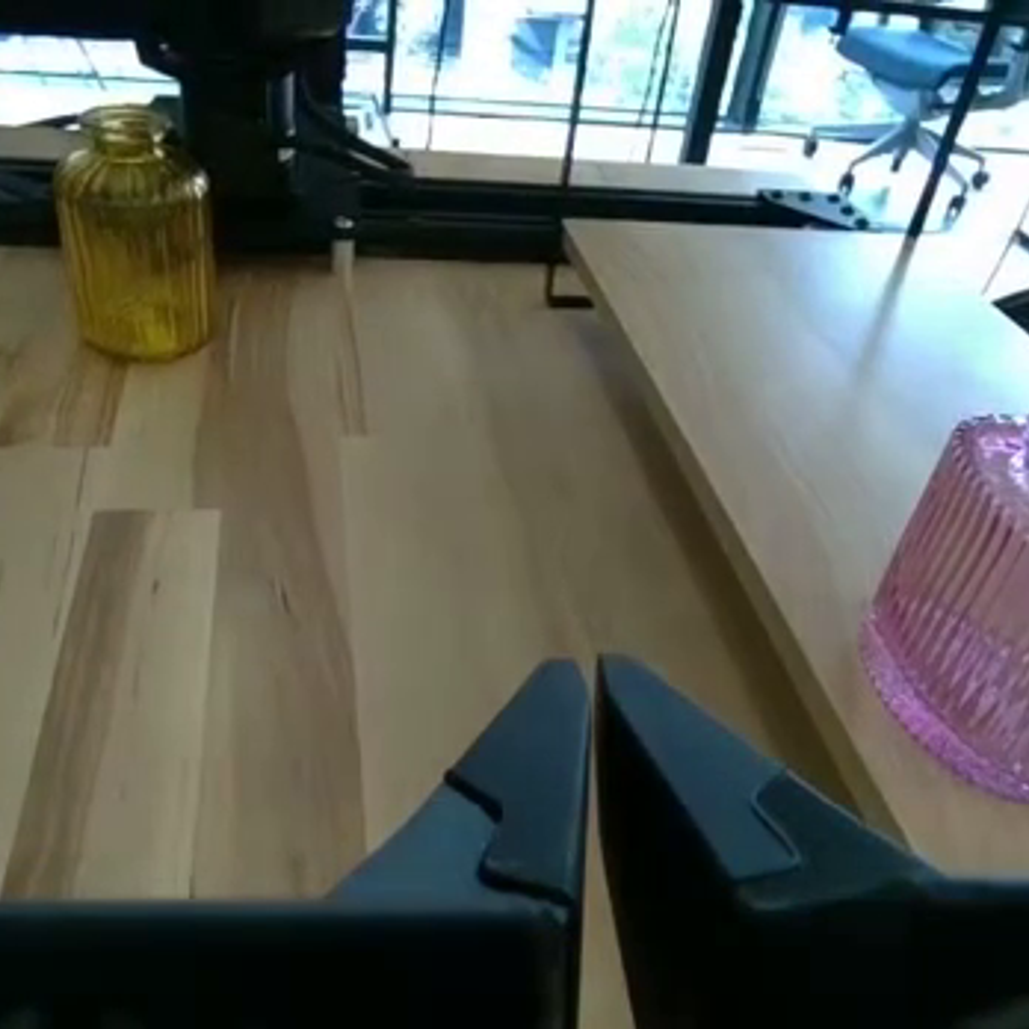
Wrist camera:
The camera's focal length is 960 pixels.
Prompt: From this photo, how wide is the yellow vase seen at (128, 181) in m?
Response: 0.058 m

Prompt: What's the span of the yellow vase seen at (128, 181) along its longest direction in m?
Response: 0.100 m

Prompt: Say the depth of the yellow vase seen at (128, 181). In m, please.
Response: 0.379 m

